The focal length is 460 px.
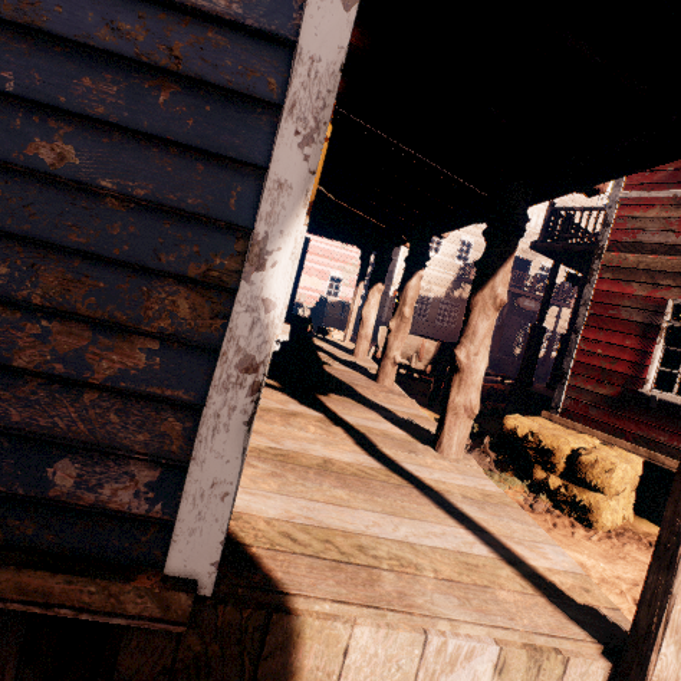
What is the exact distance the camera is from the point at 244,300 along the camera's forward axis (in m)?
1.58

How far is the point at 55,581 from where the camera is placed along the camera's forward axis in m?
1.56

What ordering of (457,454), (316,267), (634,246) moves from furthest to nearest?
(316,267)
(634,246)
(457,454)

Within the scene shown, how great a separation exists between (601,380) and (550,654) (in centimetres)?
672

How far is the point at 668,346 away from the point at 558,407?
198 cm

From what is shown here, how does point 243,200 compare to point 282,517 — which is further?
point 282,517

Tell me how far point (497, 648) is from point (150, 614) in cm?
132

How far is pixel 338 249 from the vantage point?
28201mm

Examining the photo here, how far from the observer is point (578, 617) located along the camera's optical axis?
2.13 m

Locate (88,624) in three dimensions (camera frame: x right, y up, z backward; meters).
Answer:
(-0.95, -1.06, -1.82)

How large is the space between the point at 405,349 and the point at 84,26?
1043 centimetres

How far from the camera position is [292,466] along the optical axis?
2989mm

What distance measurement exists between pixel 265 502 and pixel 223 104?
1.87 metres

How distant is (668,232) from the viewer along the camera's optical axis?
7053 mm

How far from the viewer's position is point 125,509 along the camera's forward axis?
1650mm

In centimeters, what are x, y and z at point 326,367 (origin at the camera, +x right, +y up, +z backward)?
(-20, -38, -703)

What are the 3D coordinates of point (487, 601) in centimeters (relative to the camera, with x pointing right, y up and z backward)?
(66, -115, -208)

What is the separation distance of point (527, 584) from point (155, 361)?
6.71 feet

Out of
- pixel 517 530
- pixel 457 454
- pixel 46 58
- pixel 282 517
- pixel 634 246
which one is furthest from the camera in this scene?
pixel 634 246

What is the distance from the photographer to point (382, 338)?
38.4ft

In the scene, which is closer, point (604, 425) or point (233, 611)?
point (233, 611)

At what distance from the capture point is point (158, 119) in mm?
1496

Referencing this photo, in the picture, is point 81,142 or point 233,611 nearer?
point 81,142
